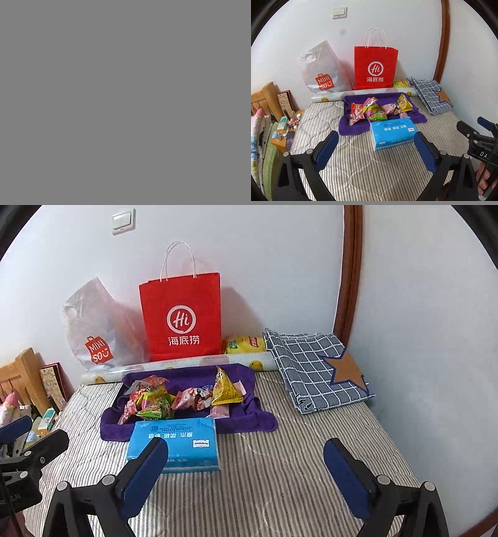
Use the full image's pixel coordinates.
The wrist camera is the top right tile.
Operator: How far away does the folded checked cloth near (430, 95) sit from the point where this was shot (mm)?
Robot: 548 mm
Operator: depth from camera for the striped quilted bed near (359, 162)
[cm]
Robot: 25.5 cm
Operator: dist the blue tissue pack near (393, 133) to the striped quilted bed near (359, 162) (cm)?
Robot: 14.4 cm
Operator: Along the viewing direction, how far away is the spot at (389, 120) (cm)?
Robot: 33.2 cm
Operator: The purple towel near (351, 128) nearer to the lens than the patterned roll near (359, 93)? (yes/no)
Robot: Yes
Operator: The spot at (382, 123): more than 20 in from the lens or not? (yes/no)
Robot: No
